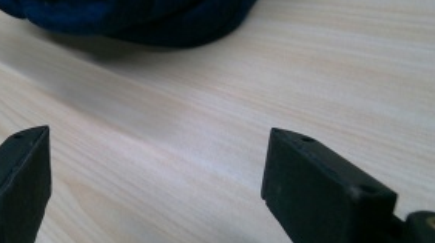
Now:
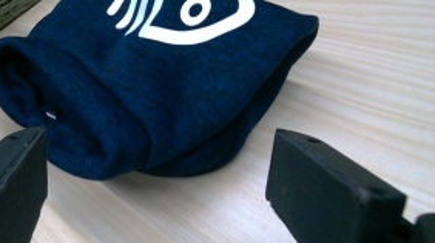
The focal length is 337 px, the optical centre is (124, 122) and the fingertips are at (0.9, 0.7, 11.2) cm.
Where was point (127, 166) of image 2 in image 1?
[131, 6]
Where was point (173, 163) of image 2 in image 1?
[180, 16]
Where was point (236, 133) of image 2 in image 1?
out of view
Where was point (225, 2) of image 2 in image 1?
out of view
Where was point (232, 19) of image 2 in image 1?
out of view
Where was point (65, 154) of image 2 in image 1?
[65, 11]
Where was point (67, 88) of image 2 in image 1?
out of view
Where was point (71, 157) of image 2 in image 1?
[72, 10]
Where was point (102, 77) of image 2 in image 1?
out of view
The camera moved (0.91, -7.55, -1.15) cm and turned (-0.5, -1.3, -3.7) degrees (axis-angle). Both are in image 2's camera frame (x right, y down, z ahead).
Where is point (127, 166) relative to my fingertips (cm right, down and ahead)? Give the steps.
Match in image 1: (131, 6)
Lens distortion: small
With the camera's turn undone = (131, 6) rotated by (0.5, 1.3, 3.7) degrees = (146, 4)
Shift in y = 4 - 166 = -162 px
Pixels from centre = 4 - 122 = -118 px
Depth = (focal length · move down - pixels from centre · move ahead) / shift = (337 · (-7.55) - (-118) · (-1.15)) / (-162) = (-2544.35 - 135.7) / (-162) = -2680.05 / (-162) = 16.5 cm
Right of the camera = (x - centre x) · depth / focal length = (127 - 124) · 16.5 / 337 = 0.1 cm
Down from the camera = (y - centre y) · depth / focal length = (166 - 122) · 16.5 / 337 = 2.2 cm
Offset = (right, down, depth) - fingertips = (0.1, 2.2, 16.5) - (0.9, 0.7, 11.2) = (-0.8, 1.5, 5.3) cm
Would closing now pinch that exact spot? no
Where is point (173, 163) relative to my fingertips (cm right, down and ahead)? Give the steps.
Match in image 1: (180, 16)
Lens distortion: small
With the camera's turn undone = (180, 16) rotated by (0.5, 1.3, 3.7) degrees = (195, 16)
Shift in y = 16 - 163 = -147 px
Pixels from centre = 16 - 122 = -106 px
Depth = (focal length · move down - pixels from centre · move ahead) / shift = (337 · (-7.55) - (-106) · (-1.15)) / (-147) = (-2544.35 - 121.9) / (-147) = -2666.25 / (-147) = 18.1 cm
Right of the camera = (x - centre x) · depth / focal length = (173 - 124) · 18.1 / 337 = 2.6 cm
Down from the camera = (y - centre y) · depth / focal length = (163 - 122) · 18.1 / 337 = 2.2 cm
Offset = (right, down, depth) - fingertips = (2.6, 2.2, 18.1) - (0.9, 0.7, 11.2) = (1.7, 1.5, 6.9) cm
Would closing now pinch that exact spot? no
